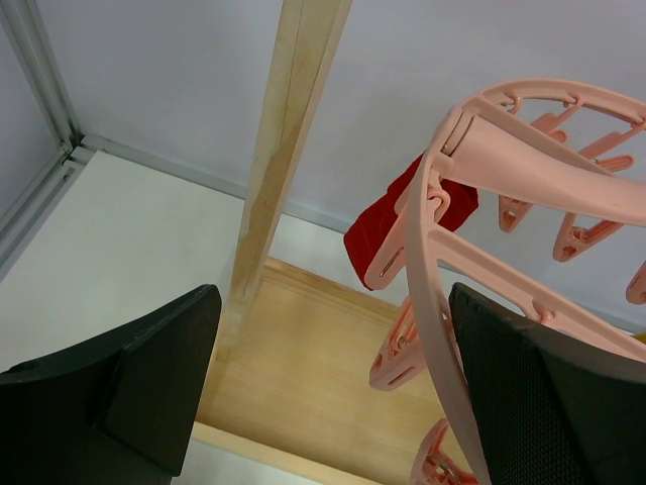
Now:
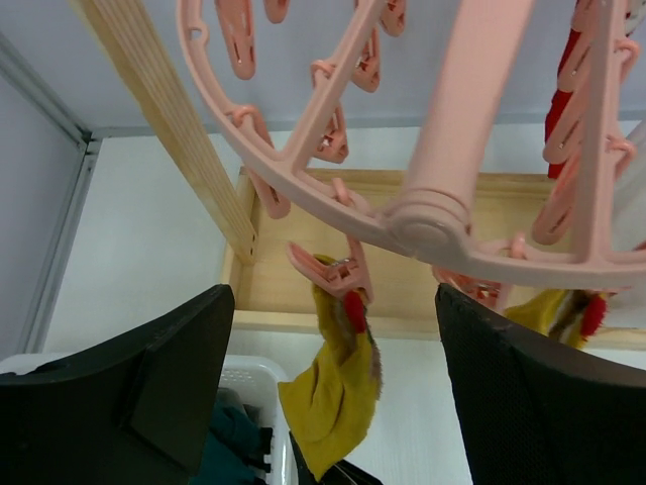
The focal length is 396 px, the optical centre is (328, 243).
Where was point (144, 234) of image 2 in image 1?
[109, 283]
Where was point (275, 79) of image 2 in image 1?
[314, 169]
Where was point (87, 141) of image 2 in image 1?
[74, 144]
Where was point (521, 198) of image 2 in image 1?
hidden
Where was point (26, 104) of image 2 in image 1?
[25, 84]
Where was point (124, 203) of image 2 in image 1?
[97, 235]
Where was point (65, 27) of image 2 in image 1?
[119, 35]
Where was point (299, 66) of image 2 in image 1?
[345, 169]
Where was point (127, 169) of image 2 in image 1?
[114, 196]
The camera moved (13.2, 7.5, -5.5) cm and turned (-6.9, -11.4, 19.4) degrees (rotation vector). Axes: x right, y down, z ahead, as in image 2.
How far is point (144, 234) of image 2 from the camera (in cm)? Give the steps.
Match in image 1: (109, 283)
Lens distortion: small
Corrected for the turn = (109, 283) rotated by (6.9, 11.4, -19.4) degrees = (219, 286)
Shift in x = 219 - 144 = 75 px
Pixels from centre = 219 - 328 = -109 px
Depth = (focal length × move right - pixels from centre × move ahead) / shift = (396 × 13.2 - (-109) × (-5.5)) / 75 = (5227.2 - 599.5) / 75 = 4627.7 / 75 = 61.7 cm
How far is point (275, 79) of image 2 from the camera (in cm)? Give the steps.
Match in image 1: (314, 169)
Lens distortion: small
Corrected for the turn = (314, 169) rotated by (6.9, 11.4, -19.4) degrees = (360, 114)
Shift in x = 360 - 275 = 85 px
Pixels from centre = 360 - 328 = 32 px
Depth = (focal length × move right - pixels from centre × move ahead) / shift = (396 × 13.2 - 32 × (-5.5)) / 85 = (5227.2 - (-176)) / 85 = 5403.2 / 85 = 63.6 cm
